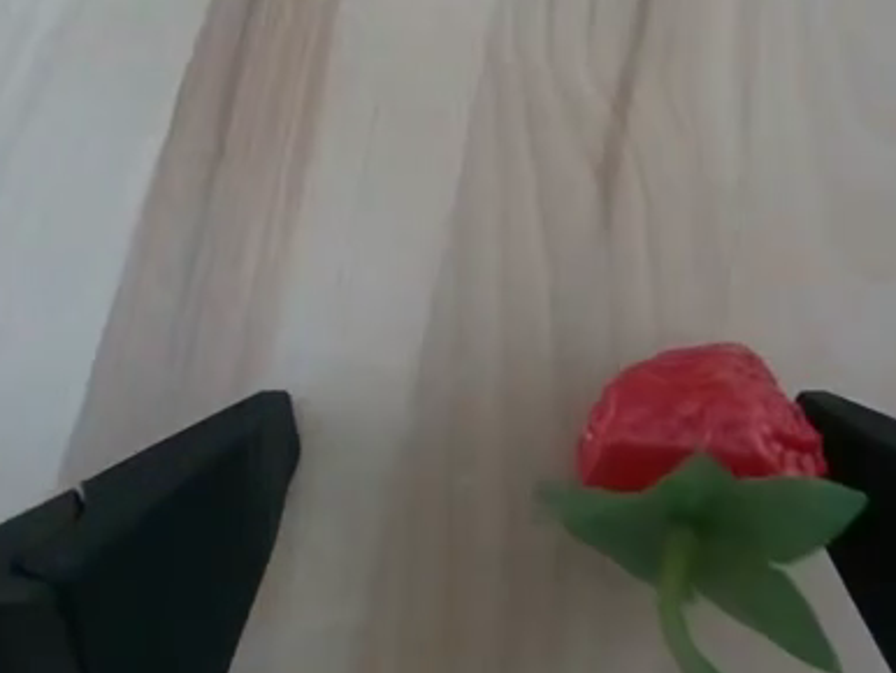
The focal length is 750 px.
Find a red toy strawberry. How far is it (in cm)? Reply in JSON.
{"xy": [706, 504], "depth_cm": 8.5}
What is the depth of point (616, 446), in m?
0.097
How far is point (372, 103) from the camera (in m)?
0.123
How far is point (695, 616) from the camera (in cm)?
11.2
